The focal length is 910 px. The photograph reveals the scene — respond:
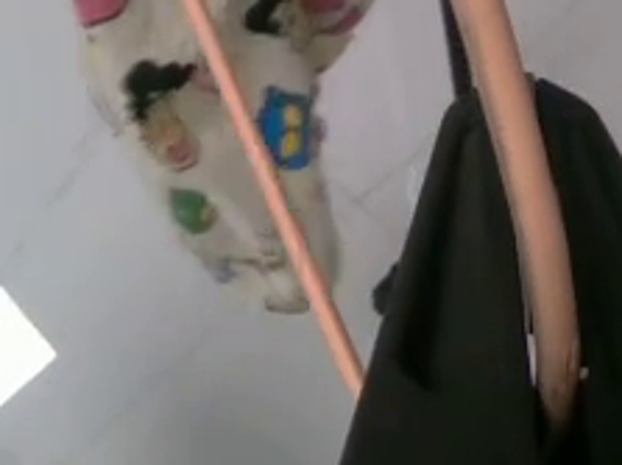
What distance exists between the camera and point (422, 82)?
4.669 feet

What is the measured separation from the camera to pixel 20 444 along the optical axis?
125.9 centimetres

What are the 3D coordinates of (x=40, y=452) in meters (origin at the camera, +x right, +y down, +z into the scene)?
(-0.341, 0.280, 1.248)

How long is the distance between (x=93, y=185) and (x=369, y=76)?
464 mm

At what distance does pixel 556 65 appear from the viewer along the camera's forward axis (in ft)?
4.531

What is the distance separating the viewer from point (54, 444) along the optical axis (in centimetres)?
124.8

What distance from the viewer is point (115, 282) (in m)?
1.353

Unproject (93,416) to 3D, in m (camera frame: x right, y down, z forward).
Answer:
(-0.278, 0.237, 1.256)

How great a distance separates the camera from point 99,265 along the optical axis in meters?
1.373

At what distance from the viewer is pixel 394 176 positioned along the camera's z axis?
1.344 meters

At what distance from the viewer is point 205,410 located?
122.3 cm

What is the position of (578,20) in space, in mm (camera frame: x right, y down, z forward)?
(443, -349, 1419)

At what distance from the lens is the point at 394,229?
1289 millimetres
